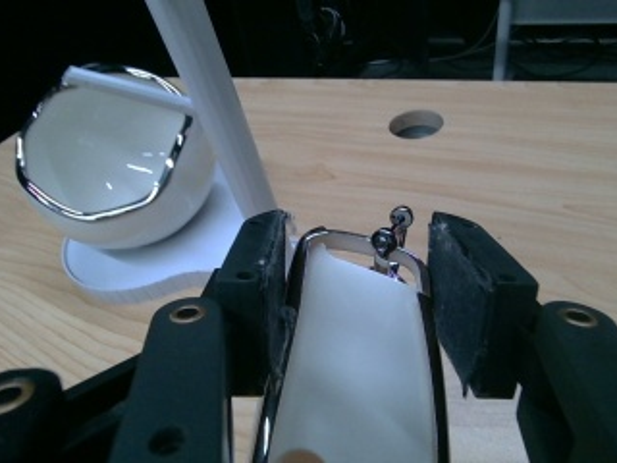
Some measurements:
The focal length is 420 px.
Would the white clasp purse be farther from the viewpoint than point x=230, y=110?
No
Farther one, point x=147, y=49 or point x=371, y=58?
Point x=371, y=58
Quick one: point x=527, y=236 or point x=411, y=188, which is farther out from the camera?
Point x=411, y=188
